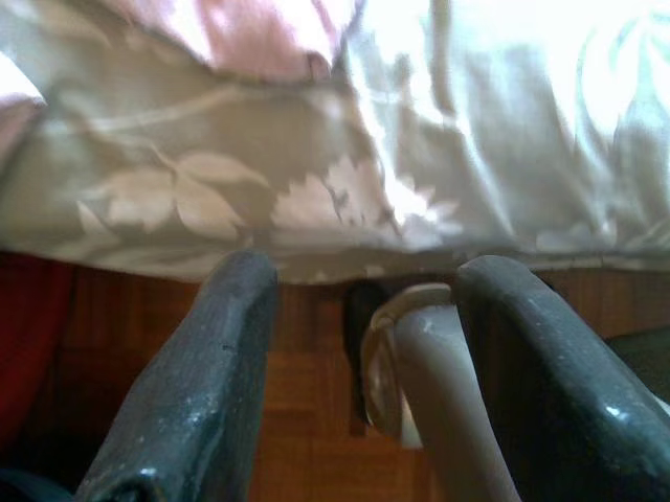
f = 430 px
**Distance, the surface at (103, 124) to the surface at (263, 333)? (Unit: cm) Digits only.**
18

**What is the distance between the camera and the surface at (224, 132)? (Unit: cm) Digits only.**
21

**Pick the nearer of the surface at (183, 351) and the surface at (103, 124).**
surface at (183, 351)

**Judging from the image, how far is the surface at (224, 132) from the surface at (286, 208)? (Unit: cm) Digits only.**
5

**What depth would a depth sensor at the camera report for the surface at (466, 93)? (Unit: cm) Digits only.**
21

